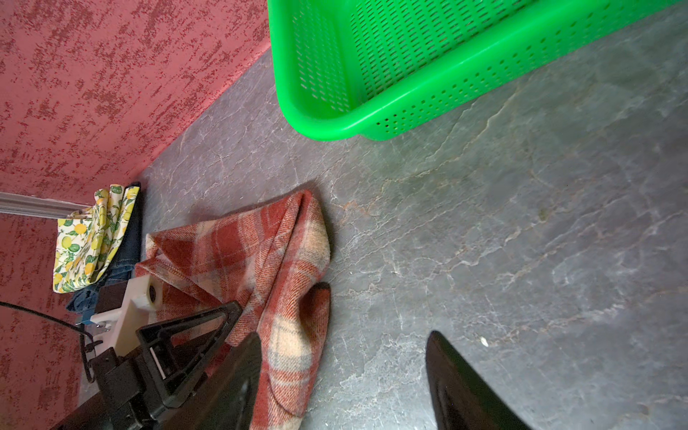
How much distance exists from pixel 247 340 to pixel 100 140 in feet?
2.145

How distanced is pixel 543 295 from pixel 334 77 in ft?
0.831

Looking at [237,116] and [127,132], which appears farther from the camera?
[127,132]

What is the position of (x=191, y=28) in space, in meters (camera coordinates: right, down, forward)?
(-0.225, -0.257, 0.367)

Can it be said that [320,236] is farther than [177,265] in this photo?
No

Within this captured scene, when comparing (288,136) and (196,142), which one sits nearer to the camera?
(288,136)

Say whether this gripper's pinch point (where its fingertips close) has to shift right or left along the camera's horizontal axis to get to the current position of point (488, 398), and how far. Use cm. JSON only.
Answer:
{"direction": "right", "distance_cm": 3.6}

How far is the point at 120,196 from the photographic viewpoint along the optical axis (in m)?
0.511

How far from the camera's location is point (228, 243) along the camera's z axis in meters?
0.316

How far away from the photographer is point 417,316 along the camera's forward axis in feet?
0.682

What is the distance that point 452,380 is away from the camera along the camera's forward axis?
0.067 m

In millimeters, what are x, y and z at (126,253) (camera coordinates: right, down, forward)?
(-423, 82, 480)

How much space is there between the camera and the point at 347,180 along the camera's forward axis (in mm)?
270

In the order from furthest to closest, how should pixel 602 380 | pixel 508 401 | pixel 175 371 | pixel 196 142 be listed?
pixel 196 142, pixel 175 371, pixel 508 401, pixel 602 380

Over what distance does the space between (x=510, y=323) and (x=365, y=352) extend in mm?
122

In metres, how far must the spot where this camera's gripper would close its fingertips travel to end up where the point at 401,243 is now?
0.146

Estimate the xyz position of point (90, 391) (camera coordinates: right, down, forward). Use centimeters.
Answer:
(-52.7, 36.2, 51.2)

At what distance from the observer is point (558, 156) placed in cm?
17.8

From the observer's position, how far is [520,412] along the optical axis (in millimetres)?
164

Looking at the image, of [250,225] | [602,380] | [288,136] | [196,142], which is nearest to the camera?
[602,380]

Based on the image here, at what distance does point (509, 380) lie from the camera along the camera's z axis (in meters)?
0.170

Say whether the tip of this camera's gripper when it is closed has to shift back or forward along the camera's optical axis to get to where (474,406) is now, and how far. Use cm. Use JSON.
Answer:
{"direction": "back", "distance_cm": 3.7}

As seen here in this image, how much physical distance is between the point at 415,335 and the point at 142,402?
0.714 feet

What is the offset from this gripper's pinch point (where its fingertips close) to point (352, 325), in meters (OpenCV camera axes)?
(0.014, 0.056, 0.143)

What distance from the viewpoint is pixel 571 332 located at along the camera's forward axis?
158mm

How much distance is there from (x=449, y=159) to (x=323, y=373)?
0.230m

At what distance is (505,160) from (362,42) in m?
0.201
